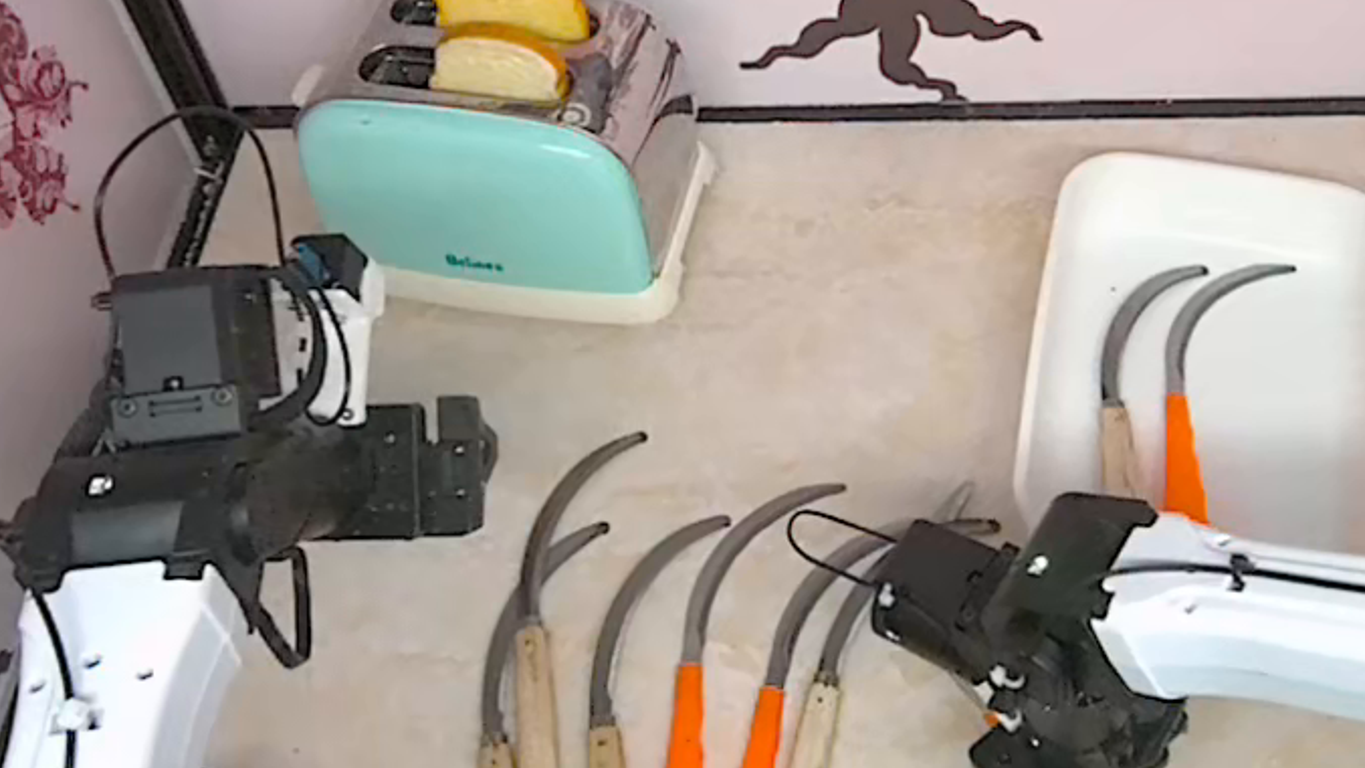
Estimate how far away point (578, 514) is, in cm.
100.4
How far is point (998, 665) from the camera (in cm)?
63.5
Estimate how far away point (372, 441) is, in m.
0.703
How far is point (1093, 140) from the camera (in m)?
1.227
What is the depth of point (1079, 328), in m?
1.100
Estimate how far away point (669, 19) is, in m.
1.223
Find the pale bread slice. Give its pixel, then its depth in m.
(479, 69), 0.999 m
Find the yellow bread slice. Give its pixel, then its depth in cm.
(564, 17), 103.5 cm
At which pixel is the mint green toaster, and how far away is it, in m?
(580, 207), 1.011 m
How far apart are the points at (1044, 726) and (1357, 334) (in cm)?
51.1
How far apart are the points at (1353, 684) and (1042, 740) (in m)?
0.218
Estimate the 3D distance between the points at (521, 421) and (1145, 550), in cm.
55.6
